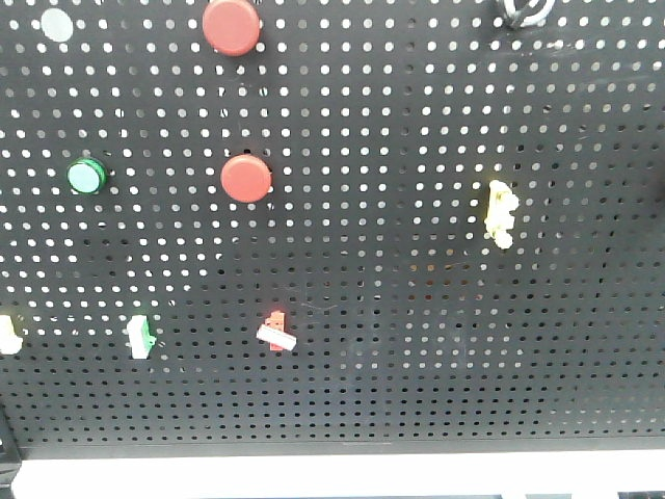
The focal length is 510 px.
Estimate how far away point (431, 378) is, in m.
0.519
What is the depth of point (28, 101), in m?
0.390
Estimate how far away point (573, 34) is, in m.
0.381
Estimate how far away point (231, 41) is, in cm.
35.3
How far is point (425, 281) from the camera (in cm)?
46.8
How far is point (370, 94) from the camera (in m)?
0.394
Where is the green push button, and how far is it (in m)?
(85, 176), 0.406 m
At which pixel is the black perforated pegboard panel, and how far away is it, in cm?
(243, 227), 44.0 cm
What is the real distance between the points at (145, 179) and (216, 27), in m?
0.139
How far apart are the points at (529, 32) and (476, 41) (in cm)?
4.0
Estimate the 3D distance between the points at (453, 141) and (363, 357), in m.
0.225
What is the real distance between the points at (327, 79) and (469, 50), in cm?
10.8
